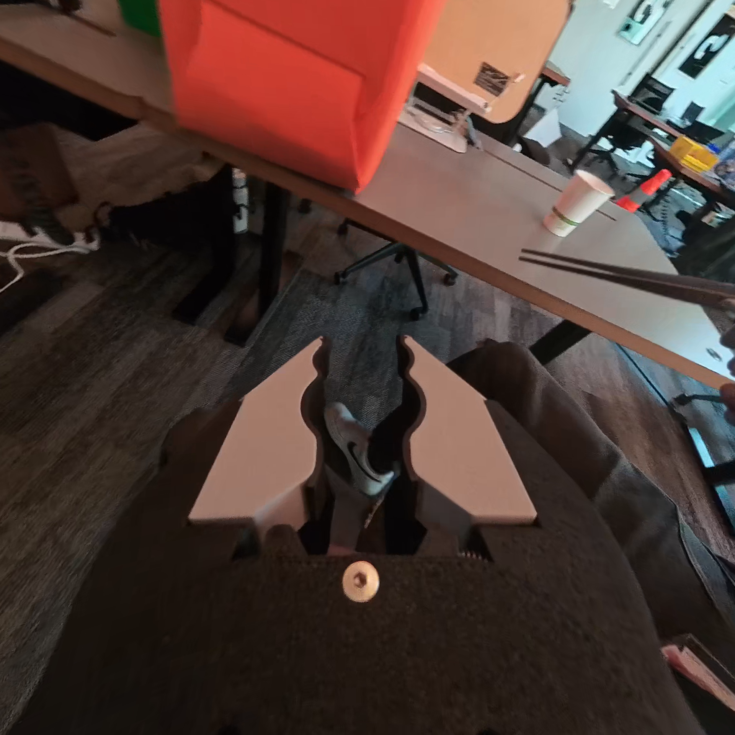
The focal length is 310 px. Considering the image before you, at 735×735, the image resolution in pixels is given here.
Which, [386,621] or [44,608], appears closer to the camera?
[386,621]

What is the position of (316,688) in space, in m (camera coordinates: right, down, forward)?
(-0.007, 0.041, 0.040)

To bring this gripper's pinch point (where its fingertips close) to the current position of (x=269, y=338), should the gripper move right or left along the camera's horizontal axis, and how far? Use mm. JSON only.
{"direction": "left", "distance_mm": 361}

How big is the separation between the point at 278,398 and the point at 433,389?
4.9 centimetres

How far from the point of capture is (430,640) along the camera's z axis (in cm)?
4.4

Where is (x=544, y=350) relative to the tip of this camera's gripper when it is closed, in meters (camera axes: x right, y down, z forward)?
(0.634, -0.045, 0.953)

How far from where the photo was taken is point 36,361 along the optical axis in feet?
2.772

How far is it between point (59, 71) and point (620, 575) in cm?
80.6

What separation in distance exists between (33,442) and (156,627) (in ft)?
3.480

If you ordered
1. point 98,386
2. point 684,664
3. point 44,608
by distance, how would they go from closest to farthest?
point 684,664 → point 44,608 → point 98,386

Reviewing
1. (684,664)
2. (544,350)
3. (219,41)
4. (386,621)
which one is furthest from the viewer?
(544,350)

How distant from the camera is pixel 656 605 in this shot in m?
0.221

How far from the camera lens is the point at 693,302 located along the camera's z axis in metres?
0.261

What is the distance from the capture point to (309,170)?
18.52 inches

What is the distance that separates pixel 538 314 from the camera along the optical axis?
6.039ft

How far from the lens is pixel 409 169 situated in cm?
65.0

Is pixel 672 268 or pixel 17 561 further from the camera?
pixel 672 268

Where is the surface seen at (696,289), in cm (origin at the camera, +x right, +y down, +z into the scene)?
(27.2, -6.4, 25.5)

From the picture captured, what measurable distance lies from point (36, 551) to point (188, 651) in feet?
3.210

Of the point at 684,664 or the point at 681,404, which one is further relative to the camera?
the point at 681,404

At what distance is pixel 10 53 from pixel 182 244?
0.805m

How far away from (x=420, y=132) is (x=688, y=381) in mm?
2362

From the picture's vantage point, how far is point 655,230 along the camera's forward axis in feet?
12.408

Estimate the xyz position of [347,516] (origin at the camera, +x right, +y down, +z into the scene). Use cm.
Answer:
(-4.5, 32.6, 67.6)

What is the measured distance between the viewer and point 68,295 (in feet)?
3.189

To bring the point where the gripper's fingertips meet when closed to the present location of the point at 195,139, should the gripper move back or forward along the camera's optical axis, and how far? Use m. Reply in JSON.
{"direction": "forward", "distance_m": 0.333}

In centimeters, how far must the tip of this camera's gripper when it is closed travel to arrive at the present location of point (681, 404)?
243.0
